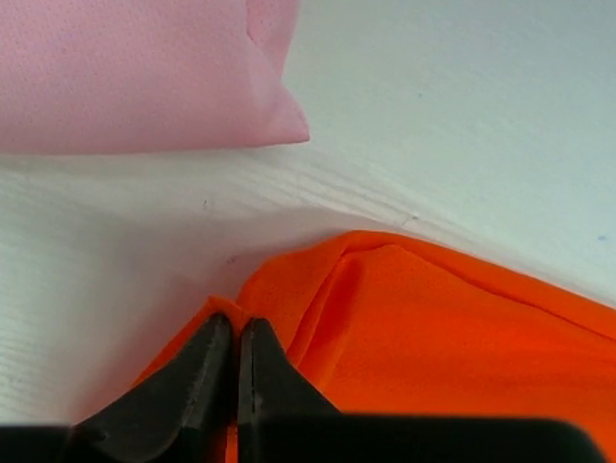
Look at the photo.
Query: If I'm looking through this camera, how far away is point x=53, y=159?
(1) 0.271 m
(2) 0.162 m
Result: 2
Query: Taking depth into account, what's the distance between point x=53, y=159 and point x=126, y=353?
(1) 0.359 m
(2) 0.202 m
(3) 0.065 m
(4) 0.114 m
Result: 3
Query: What's the camera depth reading for point x=422, y=388?
(1) 0.396 m
(2) 0.214 m
Result: 2
Query: Distance, point x=597, y=246 to point x=422, y=388?
(1) 0.010 m
(2) 0.093 m
(3) 0.044 m
(4) 0.021 m
Result: 2
Query: How far do you reckon point x=18, y=279 is from point x=286, y=136?
(1) 0.929 m
(2) 0.093 m
(3) 0.200 m
(4) 0.431 m
Result: 2
Query: distance from camera to point x=126, y=353?
(1) 0.180 m
(2) 0.283 m
(3) 0.115 m
Result: 1
